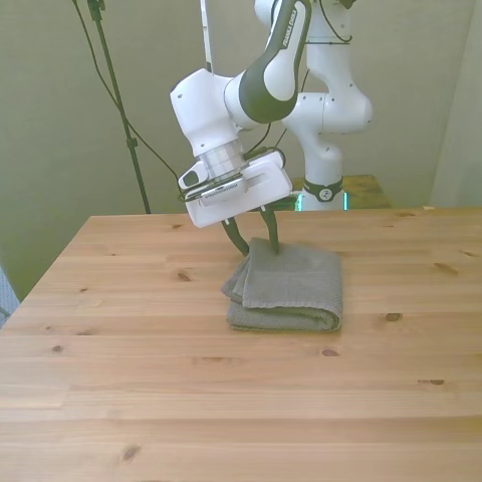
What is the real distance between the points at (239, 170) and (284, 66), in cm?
18.4
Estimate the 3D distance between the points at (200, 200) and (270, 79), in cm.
24.9
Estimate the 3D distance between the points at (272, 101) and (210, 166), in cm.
15.0
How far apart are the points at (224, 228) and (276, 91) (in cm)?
26.6
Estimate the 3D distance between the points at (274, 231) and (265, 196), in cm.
7.1
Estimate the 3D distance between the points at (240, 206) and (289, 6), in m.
0.347
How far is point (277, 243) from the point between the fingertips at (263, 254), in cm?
4.3
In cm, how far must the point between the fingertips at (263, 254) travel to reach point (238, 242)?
5.5
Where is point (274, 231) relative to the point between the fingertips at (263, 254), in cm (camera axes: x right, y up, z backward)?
2.1, 4.4, 3.3
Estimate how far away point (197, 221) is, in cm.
75.0
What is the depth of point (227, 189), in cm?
72.0
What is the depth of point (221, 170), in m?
0.680
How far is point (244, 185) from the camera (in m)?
0.711
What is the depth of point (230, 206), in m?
0.727
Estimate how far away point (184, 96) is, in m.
0.648
